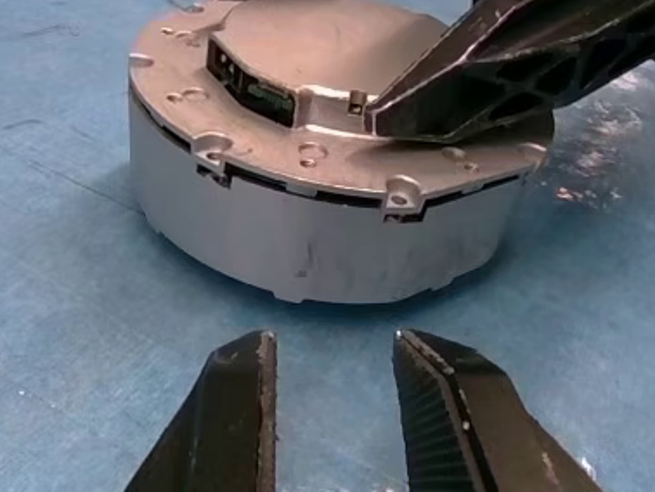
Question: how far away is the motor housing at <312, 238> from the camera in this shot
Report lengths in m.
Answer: 0.130 meters

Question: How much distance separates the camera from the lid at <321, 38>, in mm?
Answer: 150 millimeters

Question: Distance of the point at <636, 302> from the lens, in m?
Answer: 0.174 meters

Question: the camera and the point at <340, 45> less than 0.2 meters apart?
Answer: yes

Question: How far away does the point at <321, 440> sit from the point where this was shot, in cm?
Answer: 12.1 centimeters

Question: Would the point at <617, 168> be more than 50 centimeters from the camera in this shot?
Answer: no

